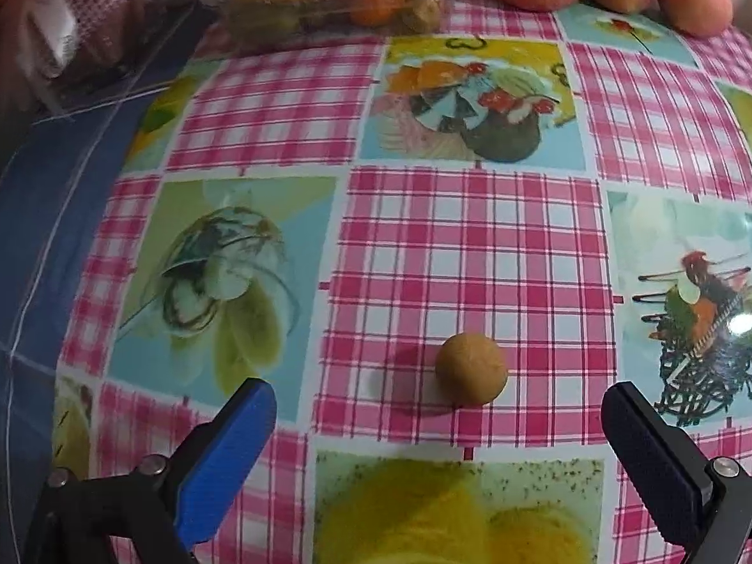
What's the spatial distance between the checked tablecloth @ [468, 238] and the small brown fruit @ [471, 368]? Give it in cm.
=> 6.3 cm
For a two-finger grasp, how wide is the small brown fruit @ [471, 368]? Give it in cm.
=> 2.5 cm
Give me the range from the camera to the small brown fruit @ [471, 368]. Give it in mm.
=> 128 mm
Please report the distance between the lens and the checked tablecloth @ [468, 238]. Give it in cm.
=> 17.1 cm
